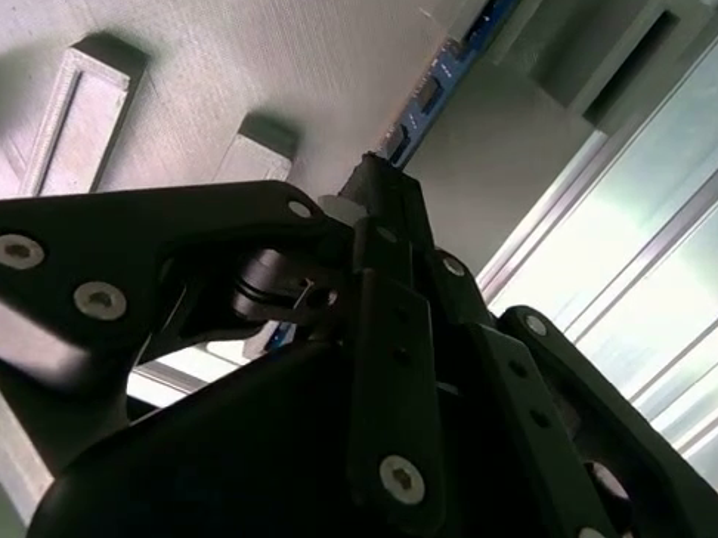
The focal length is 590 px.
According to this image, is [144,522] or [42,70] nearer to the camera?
[144,522]

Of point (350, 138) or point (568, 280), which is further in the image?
point (568, 280)

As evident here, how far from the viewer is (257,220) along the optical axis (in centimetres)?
10.6

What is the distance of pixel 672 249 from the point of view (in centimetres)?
20.0

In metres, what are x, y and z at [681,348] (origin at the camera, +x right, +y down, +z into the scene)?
(0.120, 0.029, 0.223)

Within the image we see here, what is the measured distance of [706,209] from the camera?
192 mm

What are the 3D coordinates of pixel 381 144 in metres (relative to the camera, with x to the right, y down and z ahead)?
(0.006, -0.036, 0.167)

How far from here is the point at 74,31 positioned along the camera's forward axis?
0.149 metres

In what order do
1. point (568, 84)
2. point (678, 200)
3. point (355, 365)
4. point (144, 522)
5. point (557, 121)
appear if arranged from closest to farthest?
point (144, 522) → point (355, 365) → point (568, 84) → point (557, 121) → point (678, 200)

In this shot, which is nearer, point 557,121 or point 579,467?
point 579,467

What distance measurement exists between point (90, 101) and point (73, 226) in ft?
0.272

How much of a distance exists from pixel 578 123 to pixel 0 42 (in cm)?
16.1

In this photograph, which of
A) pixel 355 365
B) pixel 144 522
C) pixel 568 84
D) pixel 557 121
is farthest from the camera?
pixel 557 121

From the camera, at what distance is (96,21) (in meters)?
0.148

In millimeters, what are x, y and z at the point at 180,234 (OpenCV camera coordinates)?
(-29, -6, 93)

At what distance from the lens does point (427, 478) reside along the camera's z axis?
71 mm

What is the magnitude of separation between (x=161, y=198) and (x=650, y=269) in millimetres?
171

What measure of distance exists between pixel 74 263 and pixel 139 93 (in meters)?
0.098

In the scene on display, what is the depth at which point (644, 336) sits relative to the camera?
0.722ft

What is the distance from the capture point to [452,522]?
74 millimetres

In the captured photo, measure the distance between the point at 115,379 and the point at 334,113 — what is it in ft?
0.362

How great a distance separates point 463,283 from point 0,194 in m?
0.144

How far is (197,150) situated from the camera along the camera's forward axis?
168 millimetres
